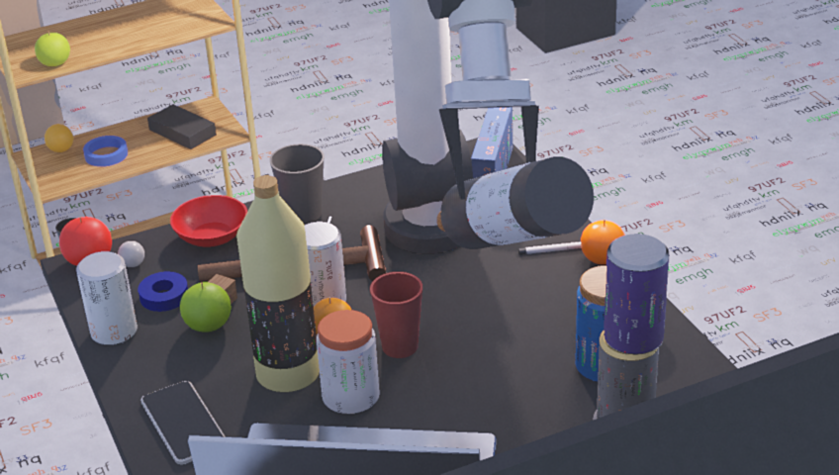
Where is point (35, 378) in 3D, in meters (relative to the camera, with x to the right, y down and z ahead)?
(-0.853, 0.313, 3.265)

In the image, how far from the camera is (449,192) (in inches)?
72.50

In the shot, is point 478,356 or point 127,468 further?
point 478,356

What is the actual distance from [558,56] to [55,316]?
1.724 m

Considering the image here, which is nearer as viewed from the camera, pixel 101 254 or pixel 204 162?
pixel 101 254

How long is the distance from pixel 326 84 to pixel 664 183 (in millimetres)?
1074

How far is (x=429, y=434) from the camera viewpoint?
189.3 cm

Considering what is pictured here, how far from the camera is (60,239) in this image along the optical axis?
2.215m

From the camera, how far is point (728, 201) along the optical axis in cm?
371.7

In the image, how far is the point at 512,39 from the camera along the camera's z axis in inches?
176.14

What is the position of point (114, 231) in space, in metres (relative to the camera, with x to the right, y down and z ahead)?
(-0.769, -0.016, 3.709)

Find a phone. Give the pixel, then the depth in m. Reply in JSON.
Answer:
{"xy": [179, 418], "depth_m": 1.944}

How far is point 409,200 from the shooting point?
7.177ft

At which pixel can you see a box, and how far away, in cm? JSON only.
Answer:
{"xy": [494, 142], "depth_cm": 232.2}

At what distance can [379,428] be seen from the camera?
6.253 feet

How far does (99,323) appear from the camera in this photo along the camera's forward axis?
2061 mm

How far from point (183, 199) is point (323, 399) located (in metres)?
1.952

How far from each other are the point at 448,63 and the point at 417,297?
35.7 centimetres

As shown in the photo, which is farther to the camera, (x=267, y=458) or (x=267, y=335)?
(x=267, y=335)
